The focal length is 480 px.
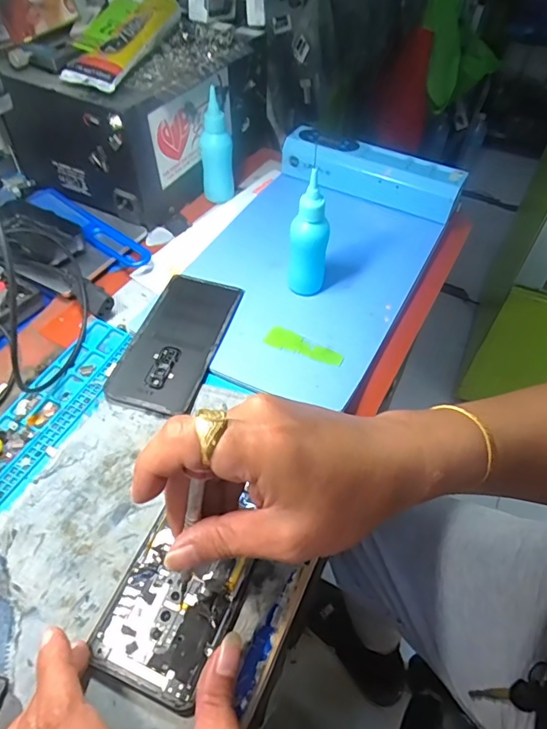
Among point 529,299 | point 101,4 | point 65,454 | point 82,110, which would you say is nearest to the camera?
point 65,454

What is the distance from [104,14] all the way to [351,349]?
1.475ft

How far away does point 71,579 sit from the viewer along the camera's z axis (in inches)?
12.14

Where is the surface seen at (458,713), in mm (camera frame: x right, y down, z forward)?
(205, 387, 533)

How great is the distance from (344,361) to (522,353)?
89.1cm

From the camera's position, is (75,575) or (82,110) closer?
(75,575)

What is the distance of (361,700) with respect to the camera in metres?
0.953

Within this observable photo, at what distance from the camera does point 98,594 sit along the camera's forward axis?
0.999 ft

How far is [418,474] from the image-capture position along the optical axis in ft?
0.825

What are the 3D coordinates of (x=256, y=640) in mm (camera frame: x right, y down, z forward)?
(-11, 169, 295)

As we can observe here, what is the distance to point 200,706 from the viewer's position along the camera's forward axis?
0.825 ft

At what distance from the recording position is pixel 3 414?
37.7cm

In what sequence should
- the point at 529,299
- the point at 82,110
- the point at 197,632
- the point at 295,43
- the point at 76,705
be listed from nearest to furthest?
the point at 76,705 → the point at 197,632 → the point at 82,110 → the point at 295,43 → the point at 529,299

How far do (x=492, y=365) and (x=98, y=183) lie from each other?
1.023 m

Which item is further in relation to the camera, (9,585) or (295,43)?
(295,43)

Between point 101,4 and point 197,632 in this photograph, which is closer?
point 197,632

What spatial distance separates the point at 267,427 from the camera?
0.215m

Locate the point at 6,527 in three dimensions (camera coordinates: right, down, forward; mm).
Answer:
(-181, 110, 325)

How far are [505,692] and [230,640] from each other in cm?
35.5

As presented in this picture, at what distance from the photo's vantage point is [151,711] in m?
0.266

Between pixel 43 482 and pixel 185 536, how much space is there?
161mm

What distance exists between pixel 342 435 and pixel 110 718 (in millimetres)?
203

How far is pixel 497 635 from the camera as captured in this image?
479 millimetres
